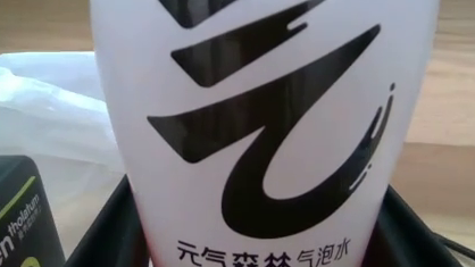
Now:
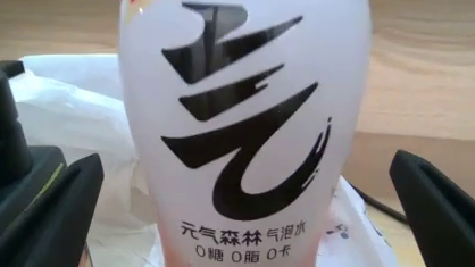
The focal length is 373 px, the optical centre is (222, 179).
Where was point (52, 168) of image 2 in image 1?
[20, 183]
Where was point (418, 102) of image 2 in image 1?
[436, 108]
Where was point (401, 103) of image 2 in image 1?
[417, 109]
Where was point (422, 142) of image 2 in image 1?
[439, 150]
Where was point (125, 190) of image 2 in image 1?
hidden
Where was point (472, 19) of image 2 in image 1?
out of view
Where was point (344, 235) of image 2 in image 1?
hidden
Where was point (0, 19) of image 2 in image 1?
out of view
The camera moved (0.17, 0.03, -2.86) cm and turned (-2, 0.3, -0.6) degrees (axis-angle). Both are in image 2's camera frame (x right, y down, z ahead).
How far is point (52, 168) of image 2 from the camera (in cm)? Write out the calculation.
Match in image 1: (20, 183)
Lens distortion: small
Corrected for the turn = (20, 183) rotated by (2, -0.3, 0.6) degrees = (17, 168)
Shift in x = 17 - 52 = -35 px
Pixels from centre = 17 - 222 = -205 px
Depth = (focal length · move right - pixels from centre · move ahead) / shift = (373 · 0.17 - (-205) · (-2.86)) / (-35) = (63.41 - 586.3) / (-35) = -522.89 / (-35) = 14.9 cm
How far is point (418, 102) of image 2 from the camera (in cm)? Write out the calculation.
Match in image 1: (436, 108)
Lens distortion: small
Corrected for the turn = (436, 108) rotated by (2, -0.3, 0.6) degrees = (436, 97)
Shift in x = 436 - 418 = 18 px
Pixels from centre = 436 - 222 = 214 px
Depth = (focal length · move right - pixels from centre · move ahead) / shift = (373 · 0.17 - 214 · (-2.86)) / 18 = (63.41 - (-612.04)) / 18 = 675.45 / 18 = 37.5 cm
